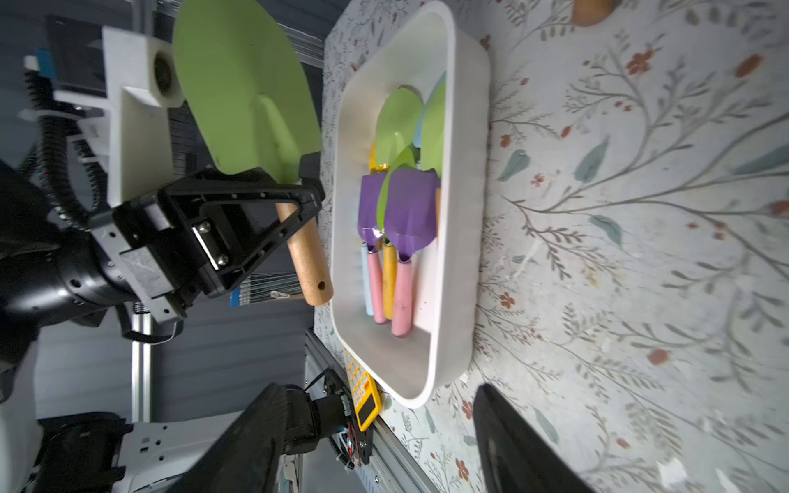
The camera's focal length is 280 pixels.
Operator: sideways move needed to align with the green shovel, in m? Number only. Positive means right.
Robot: -0.078
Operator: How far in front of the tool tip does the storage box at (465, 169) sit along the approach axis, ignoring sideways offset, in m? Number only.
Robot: 0.176
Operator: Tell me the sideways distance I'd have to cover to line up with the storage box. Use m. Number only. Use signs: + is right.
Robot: 0.070
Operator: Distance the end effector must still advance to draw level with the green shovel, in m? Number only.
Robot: 0.116
